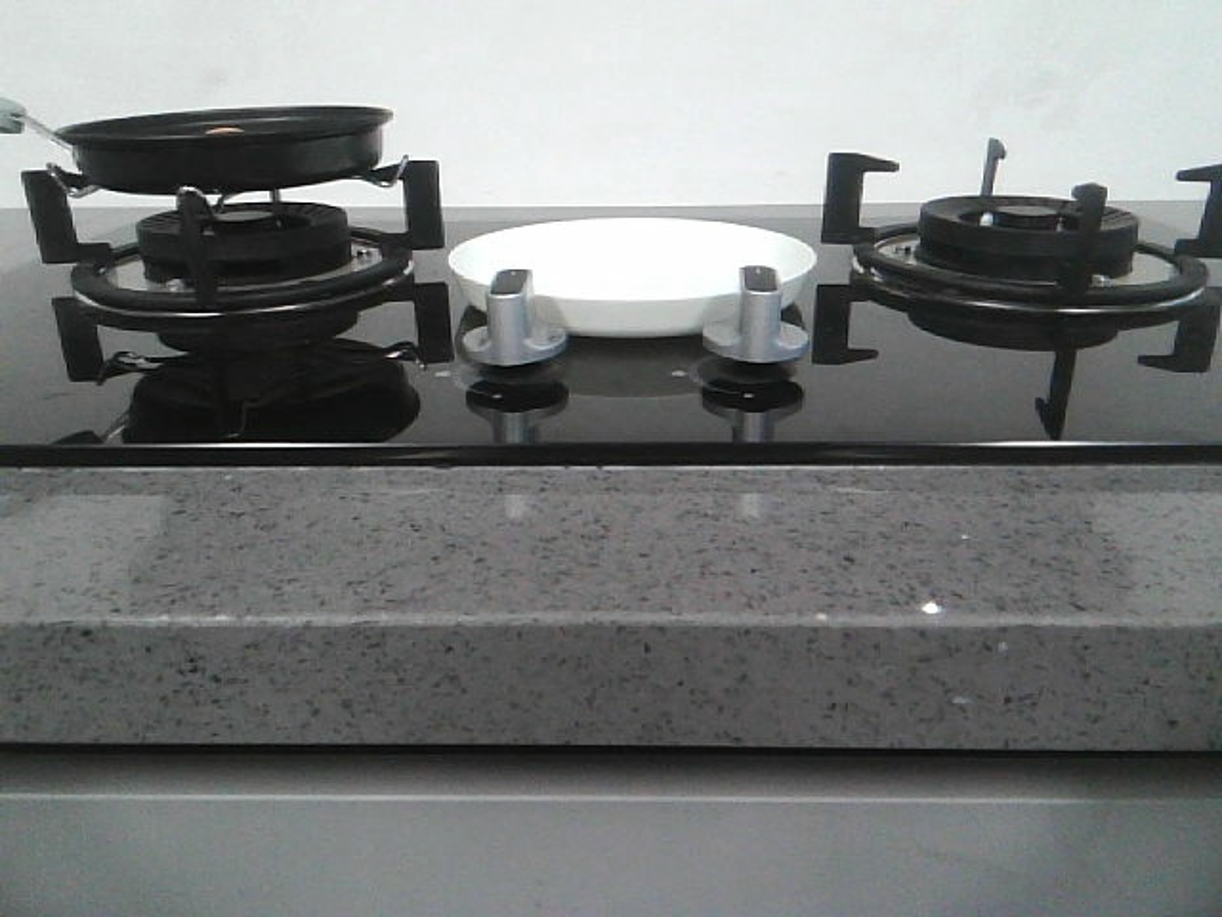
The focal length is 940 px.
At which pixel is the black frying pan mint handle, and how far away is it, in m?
(191, 149), 0.427 m
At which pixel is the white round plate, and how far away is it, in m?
(581, 262), 0.554 m
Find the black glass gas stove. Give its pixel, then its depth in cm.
(373, 333), 83.6 cm
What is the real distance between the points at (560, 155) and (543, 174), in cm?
2.1
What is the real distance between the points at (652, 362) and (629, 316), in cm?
2.3
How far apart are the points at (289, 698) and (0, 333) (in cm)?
78.0
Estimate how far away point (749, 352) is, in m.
0.35
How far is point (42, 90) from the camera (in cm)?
76.6
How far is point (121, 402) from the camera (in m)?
0.87
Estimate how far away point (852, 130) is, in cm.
76.1
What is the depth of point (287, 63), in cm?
75.4
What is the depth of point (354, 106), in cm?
76.3
